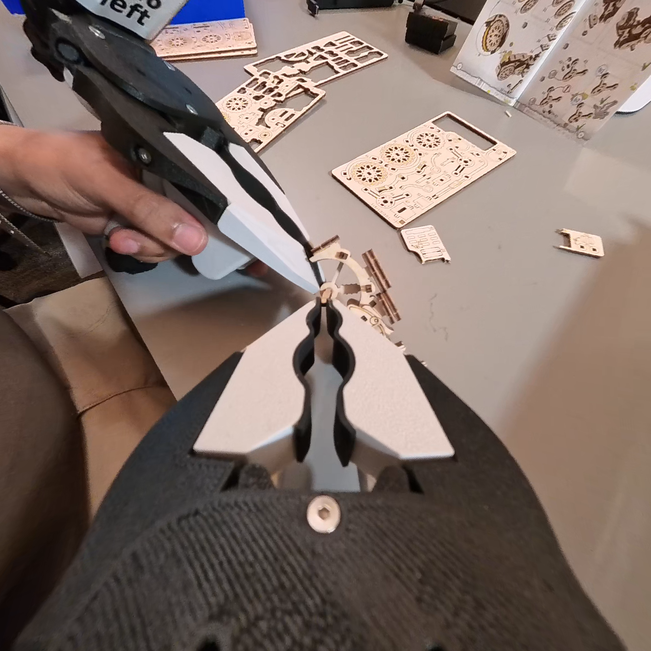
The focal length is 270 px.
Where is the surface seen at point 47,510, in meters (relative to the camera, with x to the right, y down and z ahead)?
(-0.170, 0.113, 0.167)

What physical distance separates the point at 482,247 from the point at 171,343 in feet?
0.803

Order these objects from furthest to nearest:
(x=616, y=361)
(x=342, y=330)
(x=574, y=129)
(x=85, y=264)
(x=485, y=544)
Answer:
1. (x=85, y=264)
2. (x=574, y=129)
3. (x=616, y=361)
4. (x=342, y=330)
5. (x=485, y=544)

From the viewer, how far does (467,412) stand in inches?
2.92

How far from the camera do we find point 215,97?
31.3 cm

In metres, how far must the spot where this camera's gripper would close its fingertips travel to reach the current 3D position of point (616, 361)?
0.196

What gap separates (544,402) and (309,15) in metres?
0.595

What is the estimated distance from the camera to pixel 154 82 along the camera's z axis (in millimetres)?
132

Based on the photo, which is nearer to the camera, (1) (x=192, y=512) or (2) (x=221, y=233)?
(1) (x=192, y=512)

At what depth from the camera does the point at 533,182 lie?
25.4cm

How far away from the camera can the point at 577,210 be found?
23.9cm

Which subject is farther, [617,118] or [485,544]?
[617,118]

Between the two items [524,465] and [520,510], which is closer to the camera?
[520,510]

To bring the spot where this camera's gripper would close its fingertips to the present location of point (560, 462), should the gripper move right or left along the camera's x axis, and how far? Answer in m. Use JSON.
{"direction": "right", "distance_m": 0.132}

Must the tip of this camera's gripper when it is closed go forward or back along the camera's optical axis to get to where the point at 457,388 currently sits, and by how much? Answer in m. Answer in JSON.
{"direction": "forward", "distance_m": 0.019}

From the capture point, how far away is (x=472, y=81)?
314mm

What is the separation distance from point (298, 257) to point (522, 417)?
0.162 metres

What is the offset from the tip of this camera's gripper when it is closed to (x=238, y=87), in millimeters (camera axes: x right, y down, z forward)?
(-100, -259, 161)

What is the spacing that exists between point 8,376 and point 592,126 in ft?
1.781

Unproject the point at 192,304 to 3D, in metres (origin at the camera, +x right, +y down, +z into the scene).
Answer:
(-0.095, -0.015, 0.196)

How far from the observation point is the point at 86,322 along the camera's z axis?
27.0cm

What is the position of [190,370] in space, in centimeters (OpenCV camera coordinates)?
(-8.7, 2.9, 17.5)

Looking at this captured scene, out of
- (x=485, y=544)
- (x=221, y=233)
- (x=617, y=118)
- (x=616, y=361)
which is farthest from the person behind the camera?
(x=617, y=118)

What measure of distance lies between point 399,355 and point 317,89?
35.7cm

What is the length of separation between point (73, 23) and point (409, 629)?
0.717ft

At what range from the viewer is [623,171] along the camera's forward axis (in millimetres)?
262

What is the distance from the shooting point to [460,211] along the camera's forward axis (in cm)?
23.8
